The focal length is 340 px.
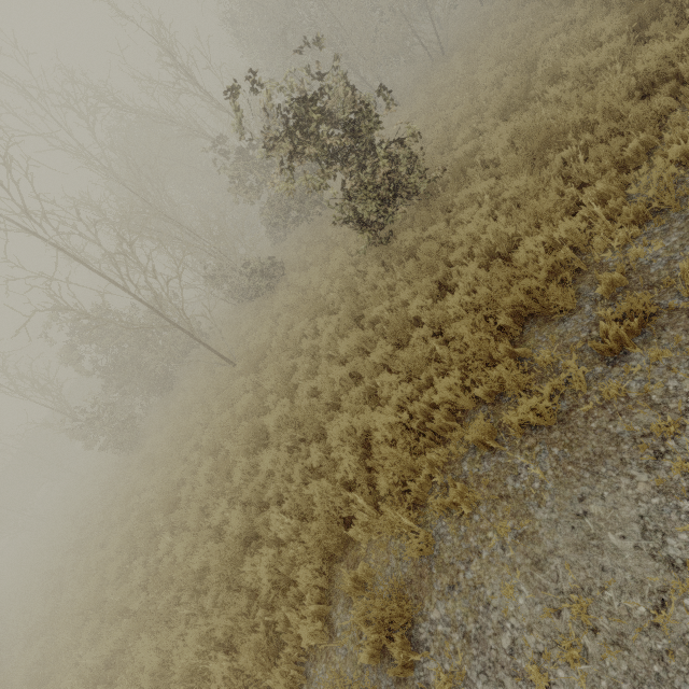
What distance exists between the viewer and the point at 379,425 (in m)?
4.89

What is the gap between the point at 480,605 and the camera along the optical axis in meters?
3.19

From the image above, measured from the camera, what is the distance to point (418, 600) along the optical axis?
3625mm

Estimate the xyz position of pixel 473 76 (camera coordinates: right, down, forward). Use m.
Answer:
(4.63, -9.62, 12.39)

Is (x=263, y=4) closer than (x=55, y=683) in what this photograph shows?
No

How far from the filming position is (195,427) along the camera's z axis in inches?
499

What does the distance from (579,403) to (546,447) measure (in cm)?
58

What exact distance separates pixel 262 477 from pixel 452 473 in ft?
13.4

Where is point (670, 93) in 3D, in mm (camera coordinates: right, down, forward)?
(5007, -3865, 5297)

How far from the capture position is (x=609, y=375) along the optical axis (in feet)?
11.6

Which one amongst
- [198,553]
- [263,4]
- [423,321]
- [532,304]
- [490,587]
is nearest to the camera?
[490,587]

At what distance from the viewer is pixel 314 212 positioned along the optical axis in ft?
50.5

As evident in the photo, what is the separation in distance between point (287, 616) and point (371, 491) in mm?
1861

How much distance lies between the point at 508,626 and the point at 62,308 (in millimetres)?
12165

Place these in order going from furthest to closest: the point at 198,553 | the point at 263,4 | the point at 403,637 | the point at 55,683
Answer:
the point at 263,4, the point at 55,683, the point at 198,553, the point at 403,637

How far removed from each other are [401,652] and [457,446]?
7.15 feet

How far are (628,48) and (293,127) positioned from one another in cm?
651

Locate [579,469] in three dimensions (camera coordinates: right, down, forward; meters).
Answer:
(2.22, 1.18, 3.24)

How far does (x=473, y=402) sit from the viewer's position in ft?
15.0

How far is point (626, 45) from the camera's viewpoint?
22.4ft

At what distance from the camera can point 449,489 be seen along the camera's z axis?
4.11m

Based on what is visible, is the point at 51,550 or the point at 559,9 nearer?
the point at 559,9

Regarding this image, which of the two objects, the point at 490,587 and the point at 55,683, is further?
the point at 55,683
